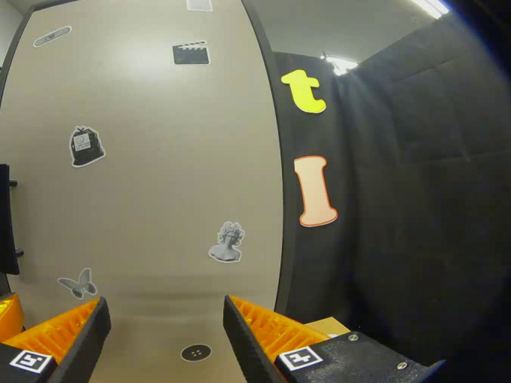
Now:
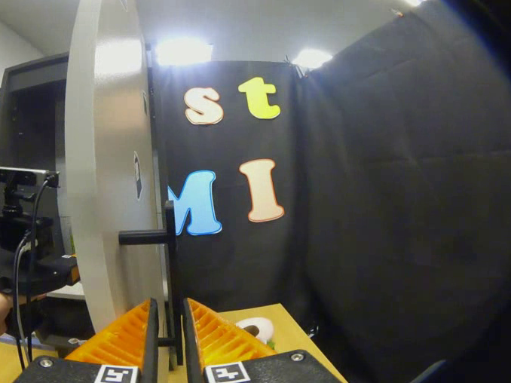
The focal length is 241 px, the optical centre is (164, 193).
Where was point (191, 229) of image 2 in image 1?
hidden
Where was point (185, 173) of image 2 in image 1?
hidden
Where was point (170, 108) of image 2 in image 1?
hidden
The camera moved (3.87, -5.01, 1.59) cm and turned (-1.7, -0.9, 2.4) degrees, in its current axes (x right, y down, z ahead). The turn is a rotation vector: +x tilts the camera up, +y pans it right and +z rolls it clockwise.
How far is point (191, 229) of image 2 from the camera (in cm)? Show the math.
Same point in image 1: hidden, so can't triangulate
Depth by eye ≈ 95.7 cm
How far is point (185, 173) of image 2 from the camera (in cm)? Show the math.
Same point in image 1: hidden, so can't triangulate
Depth by eye ≈ 101.2 cm
